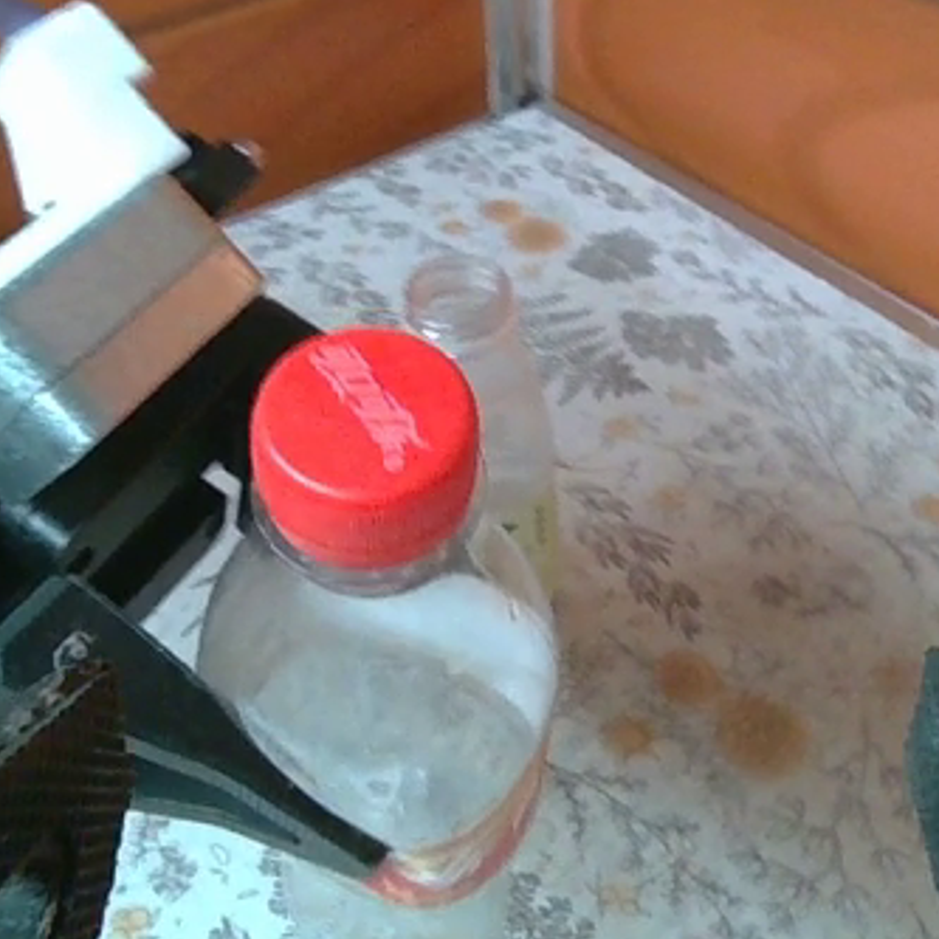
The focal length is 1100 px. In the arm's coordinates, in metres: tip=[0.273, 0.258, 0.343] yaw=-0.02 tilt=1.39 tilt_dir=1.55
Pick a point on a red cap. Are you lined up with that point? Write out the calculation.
Red cap: pixel (365, 441)
Where the gripper would land if it went straight down: below the image
Error right in the image ≈ -0.019 m
Error up in the image ≈ 0.045 m
Image right, in the arm's axes = (cos(yaw), sin(yaw)) = (cos(-0.02), sin(-0.02)) = (1.000, -0.020)
Image up, in the arm's axes = (-sin(yaw), cos(yaw)) = (0.020, 1.000)
Move = error right × image right + error up × image up = -0.019 × (1.000, -0.020) + 0.045 × (0.020, 1.000) = (-0.018, 0.045) m
Target = tip + move = (0.273, 0.258) + (-0.018, 0.045) = (0.255, 0.303) m
Distance to move = √((-0.018)² + 0.045²) = 0.048 m
Lined up (within 0.02 m)? 0.048 ≥ 0.02, so no
